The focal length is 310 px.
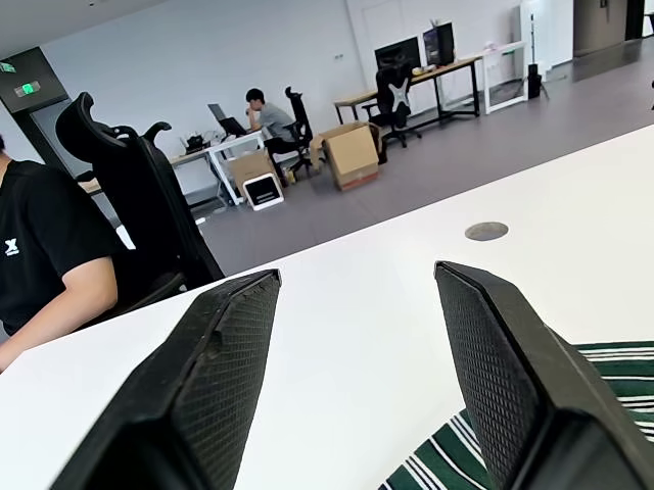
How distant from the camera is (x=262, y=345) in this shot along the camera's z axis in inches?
3.39

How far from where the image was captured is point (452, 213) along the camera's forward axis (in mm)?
476

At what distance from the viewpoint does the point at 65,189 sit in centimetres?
71.1

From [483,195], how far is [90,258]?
31.84 inches

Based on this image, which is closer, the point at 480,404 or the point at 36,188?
the point at 480,404

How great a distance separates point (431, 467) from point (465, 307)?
0.157m

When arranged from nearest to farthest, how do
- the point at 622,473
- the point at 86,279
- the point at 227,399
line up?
the point at 622,473
the point at 227,399
the point at 86,279

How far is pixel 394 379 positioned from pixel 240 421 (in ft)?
0.688

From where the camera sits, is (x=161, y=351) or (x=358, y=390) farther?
(x=358, y=390)

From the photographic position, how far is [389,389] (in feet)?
0.819

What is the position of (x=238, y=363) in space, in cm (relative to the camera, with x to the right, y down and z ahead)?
(-2.2, 2.3, 7.0)

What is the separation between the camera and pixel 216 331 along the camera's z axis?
0.205 feet

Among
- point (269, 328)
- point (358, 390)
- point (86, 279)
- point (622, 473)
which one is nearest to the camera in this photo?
point (622, 473)

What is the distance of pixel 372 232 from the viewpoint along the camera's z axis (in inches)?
19.54

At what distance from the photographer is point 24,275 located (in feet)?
2.291

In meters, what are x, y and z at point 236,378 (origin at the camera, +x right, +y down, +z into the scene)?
(-0.022, 0.026, 0.069)

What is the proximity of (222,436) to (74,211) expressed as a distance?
0.865 metres

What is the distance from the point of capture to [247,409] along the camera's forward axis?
0.241 feet

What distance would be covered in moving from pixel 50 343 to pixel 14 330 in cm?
37.6

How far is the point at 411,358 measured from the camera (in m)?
0.271

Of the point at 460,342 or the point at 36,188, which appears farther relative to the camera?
the point at 36,188

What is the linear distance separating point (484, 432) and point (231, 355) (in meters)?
0.058

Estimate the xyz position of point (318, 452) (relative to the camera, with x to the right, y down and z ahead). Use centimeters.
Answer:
(-1.4, 13.7, 22.2)
